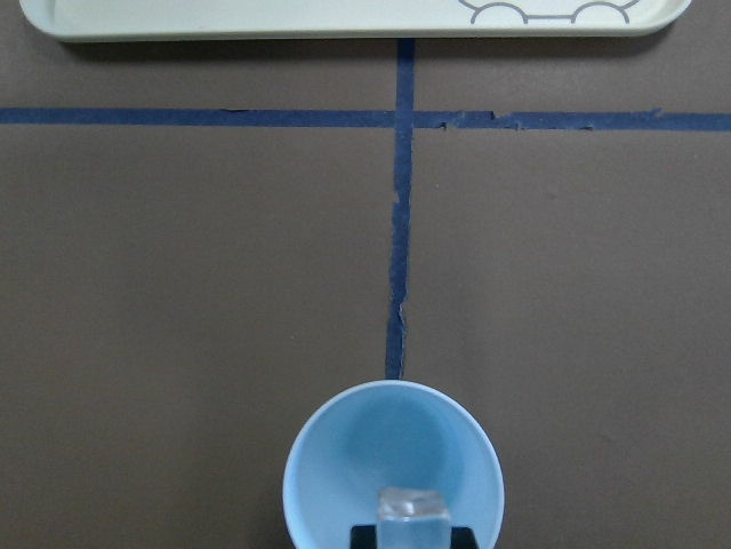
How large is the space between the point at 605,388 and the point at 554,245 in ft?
0.250

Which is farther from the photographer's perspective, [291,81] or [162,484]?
[291,81]

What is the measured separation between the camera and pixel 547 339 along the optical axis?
27.0 cm

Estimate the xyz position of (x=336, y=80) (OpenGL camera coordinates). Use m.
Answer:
(-0.017, 0.108, -0.296)

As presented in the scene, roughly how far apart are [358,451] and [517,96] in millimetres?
204

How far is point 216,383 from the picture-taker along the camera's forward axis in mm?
279

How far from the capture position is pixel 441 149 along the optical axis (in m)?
0.287

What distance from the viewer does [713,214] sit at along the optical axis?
0.272m

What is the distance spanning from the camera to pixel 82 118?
304 millimetres

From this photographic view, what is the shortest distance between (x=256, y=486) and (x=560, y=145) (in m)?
0.239

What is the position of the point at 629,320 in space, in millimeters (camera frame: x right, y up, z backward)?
(134, -24, -268)

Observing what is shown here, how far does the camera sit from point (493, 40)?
29.3 centimetres

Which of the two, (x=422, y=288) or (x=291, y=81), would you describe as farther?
(x=291, y=81)

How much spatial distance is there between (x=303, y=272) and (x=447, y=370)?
3.59 inches

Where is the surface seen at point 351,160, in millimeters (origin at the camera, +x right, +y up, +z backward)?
(-9, 61, -290)

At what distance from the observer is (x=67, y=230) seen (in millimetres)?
296

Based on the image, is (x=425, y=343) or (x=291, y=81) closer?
(x=425, y=343)

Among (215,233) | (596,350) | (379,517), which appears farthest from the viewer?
(215,233)

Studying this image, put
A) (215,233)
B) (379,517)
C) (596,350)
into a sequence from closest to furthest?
(379,517) < (596,350) < (215,233)

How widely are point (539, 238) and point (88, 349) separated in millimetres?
249

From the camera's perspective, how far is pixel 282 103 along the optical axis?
0.973 feet

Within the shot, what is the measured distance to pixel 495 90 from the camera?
0.948 feet

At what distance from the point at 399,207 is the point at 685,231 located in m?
0.148
